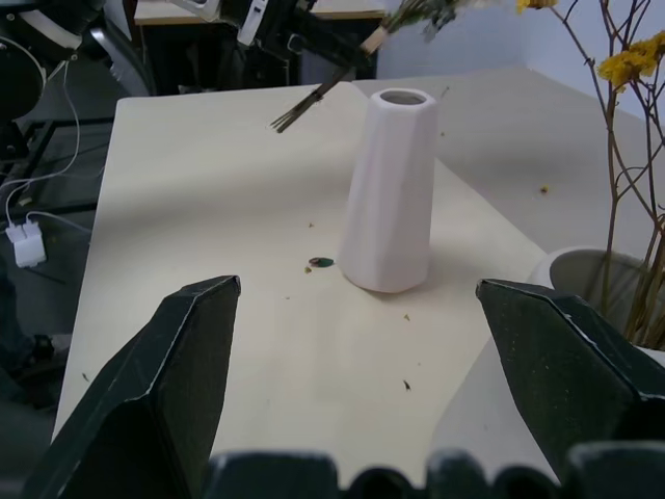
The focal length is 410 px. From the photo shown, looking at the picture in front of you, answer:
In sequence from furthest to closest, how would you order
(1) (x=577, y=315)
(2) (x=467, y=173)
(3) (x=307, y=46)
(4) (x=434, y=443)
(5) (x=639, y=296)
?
(2) (x=467, y=173), (3) (x=307, y=46), (4) (x=434, y=443), (5) (x=639, y=296), (1) (x=577, y=315)

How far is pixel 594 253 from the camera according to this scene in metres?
0.164

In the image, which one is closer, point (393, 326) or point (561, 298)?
point (561, 298)

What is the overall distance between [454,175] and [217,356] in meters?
0.490

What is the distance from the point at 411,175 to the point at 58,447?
0.869ft

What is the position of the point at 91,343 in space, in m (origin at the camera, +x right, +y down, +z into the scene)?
(-0.177, 0.071, 0.307)

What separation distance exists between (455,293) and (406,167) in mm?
134

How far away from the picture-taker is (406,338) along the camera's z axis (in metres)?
0.320

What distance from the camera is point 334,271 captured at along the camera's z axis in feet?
1.228

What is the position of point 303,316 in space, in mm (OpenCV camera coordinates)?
(-19, 54, 333)

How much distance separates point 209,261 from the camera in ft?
1.247

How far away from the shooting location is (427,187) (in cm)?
30.2

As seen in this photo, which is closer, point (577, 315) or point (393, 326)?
point (577, 315)

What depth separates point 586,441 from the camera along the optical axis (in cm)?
6.6

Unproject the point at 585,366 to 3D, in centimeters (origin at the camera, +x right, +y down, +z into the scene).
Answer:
(4.2, 1.9, 6.6)

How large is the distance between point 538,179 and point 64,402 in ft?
1.785

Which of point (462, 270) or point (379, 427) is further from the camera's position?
point (462, 270)

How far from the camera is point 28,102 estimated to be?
337 mm

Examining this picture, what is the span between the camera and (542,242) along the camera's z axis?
0.417 meters

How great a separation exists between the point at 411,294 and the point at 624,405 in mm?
299

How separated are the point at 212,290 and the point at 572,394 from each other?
0.227 feet

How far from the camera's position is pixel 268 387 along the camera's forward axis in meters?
0.279

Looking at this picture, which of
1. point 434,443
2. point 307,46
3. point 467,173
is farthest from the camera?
point 467,173
